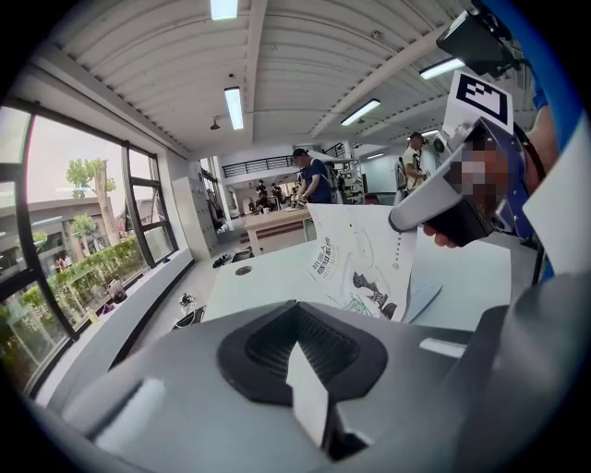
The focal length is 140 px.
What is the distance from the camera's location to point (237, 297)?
0.300 m

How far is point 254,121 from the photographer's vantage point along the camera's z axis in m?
2.738

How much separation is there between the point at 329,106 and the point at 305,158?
212.0 cm

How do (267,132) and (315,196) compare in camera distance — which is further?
(267,132)

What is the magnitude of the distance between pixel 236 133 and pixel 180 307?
159.09 inches

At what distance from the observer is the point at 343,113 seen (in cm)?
267.1

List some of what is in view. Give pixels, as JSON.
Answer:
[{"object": "cover", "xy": [365, 262]}]

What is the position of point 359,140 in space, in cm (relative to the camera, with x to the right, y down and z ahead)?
(242.6, -341.3, 427.1)

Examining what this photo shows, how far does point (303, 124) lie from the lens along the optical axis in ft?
10.913

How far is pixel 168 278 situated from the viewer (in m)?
1.789

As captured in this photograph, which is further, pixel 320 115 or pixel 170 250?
pixel 320 115

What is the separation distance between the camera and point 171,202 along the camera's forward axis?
2.407 m

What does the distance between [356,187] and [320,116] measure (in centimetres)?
258.8

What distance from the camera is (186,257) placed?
2539 mm

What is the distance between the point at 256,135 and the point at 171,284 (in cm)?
419.4

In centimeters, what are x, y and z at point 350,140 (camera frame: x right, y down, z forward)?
(203.1, -332.0, 422.8)

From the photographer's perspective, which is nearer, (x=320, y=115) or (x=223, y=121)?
(x=223, y=121)

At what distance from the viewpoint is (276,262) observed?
1.471 feet
